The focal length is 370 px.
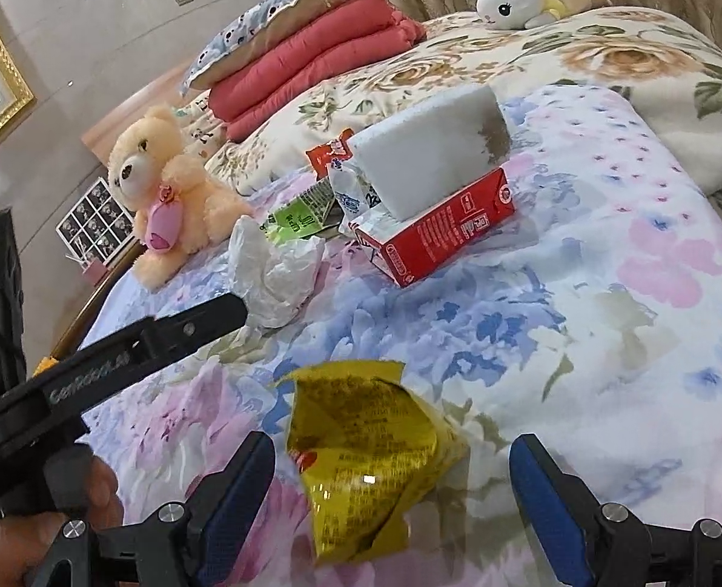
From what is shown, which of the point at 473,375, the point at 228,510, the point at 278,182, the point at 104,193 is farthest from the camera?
the point at 104,193

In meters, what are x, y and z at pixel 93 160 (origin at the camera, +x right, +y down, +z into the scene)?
(-0.959, -0.504, 1.021)

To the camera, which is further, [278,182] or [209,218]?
[278,182]

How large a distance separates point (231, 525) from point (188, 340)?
93mm

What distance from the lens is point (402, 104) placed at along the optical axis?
489 mm

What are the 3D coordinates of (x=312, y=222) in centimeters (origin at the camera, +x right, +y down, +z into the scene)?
(-3.9, -5.7, 29.3)

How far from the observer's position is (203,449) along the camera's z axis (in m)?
0.189

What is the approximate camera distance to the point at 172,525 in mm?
62

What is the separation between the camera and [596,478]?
88mm

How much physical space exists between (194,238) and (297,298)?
28.4 cm

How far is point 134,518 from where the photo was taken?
0.575 feet

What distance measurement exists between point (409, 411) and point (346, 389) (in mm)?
20

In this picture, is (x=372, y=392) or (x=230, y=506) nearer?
(x=230, y=506)

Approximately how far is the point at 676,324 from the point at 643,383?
1.23 inches

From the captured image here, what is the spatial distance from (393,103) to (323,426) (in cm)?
51.2

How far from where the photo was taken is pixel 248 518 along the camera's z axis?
84 mm

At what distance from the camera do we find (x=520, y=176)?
0.225 meters

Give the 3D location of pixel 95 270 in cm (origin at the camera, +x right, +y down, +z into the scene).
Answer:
(-79.1, -9.4, 90.4)

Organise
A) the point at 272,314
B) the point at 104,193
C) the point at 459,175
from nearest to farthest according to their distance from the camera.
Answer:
the point at 459,175 → the point at 272,314 → the point at 104,193

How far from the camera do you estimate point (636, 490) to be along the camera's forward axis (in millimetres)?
78

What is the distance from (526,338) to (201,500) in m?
0.130

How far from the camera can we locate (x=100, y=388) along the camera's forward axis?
105mm

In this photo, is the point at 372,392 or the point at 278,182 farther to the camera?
the point at 278,182
